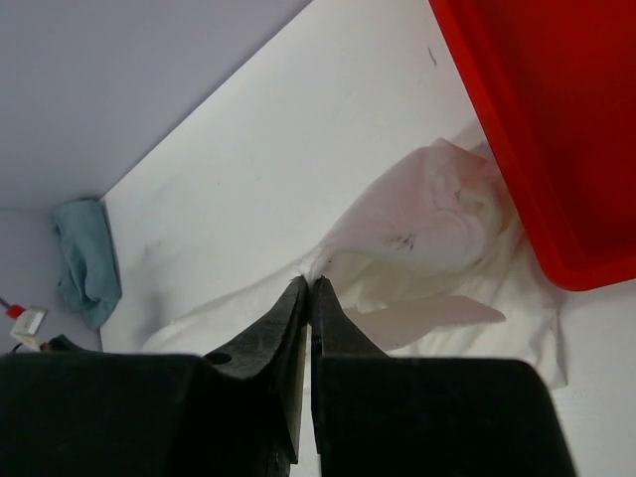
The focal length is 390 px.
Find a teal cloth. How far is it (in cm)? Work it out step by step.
Pixel: (89, 282)
Opposite edges: (73, 202), (97, 328)
Span in pixels = √((97 - 73)² + (328 - 202)²) = 128 px
Actual span ≈ 27.8 cm
Depth = focal length × actual span / span in pixels = 390 × 27.8 / 128 = 84.7 cm
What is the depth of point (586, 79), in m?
0.317
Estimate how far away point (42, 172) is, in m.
0.713
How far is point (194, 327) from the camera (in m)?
0.644
